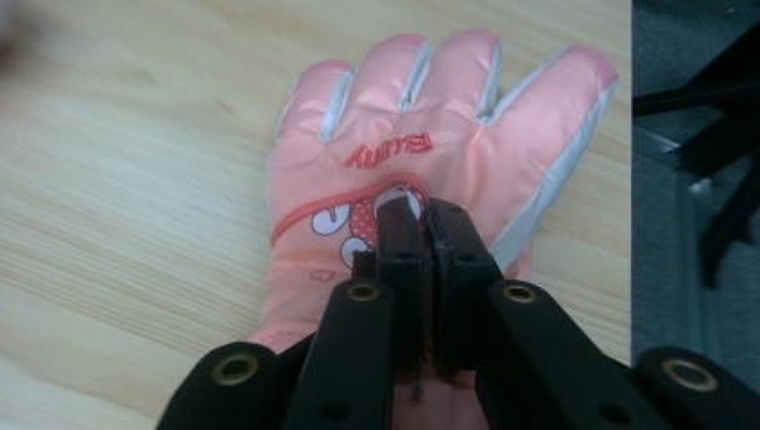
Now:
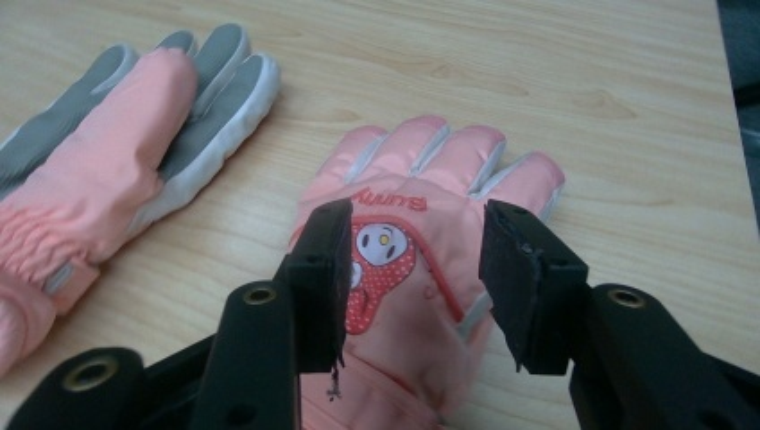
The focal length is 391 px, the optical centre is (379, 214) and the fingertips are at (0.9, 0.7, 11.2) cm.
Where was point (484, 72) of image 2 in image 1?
[347, 35]
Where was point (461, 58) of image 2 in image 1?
[321, 12]
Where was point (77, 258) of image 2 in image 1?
out of view
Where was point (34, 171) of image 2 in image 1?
out of view
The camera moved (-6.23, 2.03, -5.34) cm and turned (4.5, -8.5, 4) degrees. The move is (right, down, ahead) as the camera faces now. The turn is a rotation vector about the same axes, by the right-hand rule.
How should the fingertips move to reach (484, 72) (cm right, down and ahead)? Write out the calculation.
Same point in image 1: (347, 35)
Lens distortion: small
Corrected for the turn = (347, 35) rotated by (-4.5, 8.5, -4) degrees = (394, 72)
Disparity in x = 394 - 484 = -90 px
Pixels from centre = 394 - 379 = 15 px
Depth = (focal length * move right - pixels from centre * move ahead) / disparity = (391 * (-6.23) - 15 * (-5.34)) / (-90) = (-2435.93 - (-80.1)) / (-90) = -2355.83 / (-90) = 26.2 cm
Right of the camera = (x - centre x) * depth / focal length = (484 - 379) * 26.2 / 391 = 7.0 cm
Down from the camera = (y - centre y) * depth / focal length = (72 - 214) * 26.2 / 391 = -9.5 cm
From the fingertips = (right, down, depth) - fingertips = (7.0, -9.5, 26.2) - (0.9, 0.7, 11.2) = (6.1, -10.2, 15.0) cm
If I closed now, would that point be between the fingertips? no
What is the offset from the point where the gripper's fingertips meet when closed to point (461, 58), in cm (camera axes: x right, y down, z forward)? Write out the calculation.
Same point in image 1: (321, 12)
Lens distortion: small
Corrected for the turn = (321, 12) rotated by (-4.5, 8.5, -4) degrees = (368, 54)
Disparity in x = 368 - 461 = -93 px
Pixels from centre = 368 - 379 = -11 px
Depth = (focal length * move right - pixels from centre * move ahead) / disparity = (391 * (-6.23) - (-11) * (-5.34)) / (-93) = (-2435.93 - 58.74) / (-93) = -2494.67 / (-93) = 26.8 cm
Right of the camera = (x - centre x) * depth / focal length = (461 - 379) * 26.8 / 391 = 5.6 cm
Down from the camera = (y - centre y) * depth / focal length = (58 - 214) * 26.8 / 391 = -10.7 cm
From the fingertips = (right, down, depth) - fingertips = (5.6, -10.7, 26.8) - (0.9, 0.7, 11.2) = (4.7, -11.4, 15.6) cm
If I closed now, would that point be between the fingertips? no
